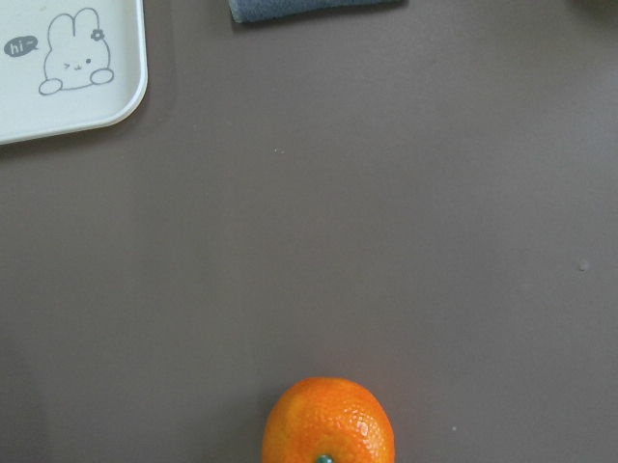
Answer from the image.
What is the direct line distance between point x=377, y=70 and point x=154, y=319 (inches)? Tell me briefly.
Around 8.8 in.

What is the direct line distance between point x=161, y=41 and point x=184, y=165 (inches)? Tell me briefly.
Around 3.8 in.

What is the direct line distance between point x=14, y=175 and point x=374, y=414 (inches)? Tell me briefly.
Around 11.9 in.

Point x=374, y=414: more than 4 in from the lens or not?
Yep

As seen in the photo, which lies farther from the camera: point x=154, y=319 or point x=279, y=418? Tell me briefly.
Point x=154, y=319, by depth.

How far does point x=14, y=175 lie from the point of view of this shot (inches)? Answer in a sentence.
I'd estimate 12.9 in.

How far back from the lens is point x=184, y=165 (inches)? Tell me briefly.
Estimated at 12.2 in.

